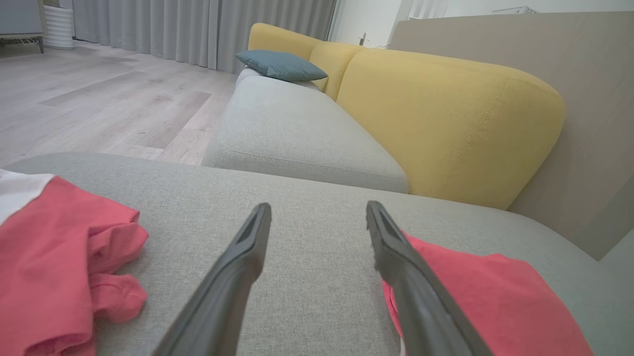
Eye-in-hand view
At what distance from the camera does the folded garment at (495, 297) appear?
~21.2 cm
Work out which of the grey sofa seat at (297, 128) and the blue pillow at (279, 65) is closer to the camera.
the grey sofa seat
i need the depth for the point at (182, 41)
~298.5 cm
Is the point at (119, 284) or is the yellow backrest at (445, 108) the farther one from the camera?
the yellow backrest at (445, 108)
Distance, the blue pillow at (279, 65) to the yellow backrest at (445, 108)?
~116.8 cm
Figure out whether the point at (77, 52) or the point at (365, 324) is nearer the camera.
the point at (365, 324)
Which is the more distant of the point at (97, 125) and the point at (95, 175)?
the point at (97, 125)
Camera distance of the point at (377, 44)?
~182.8 cm
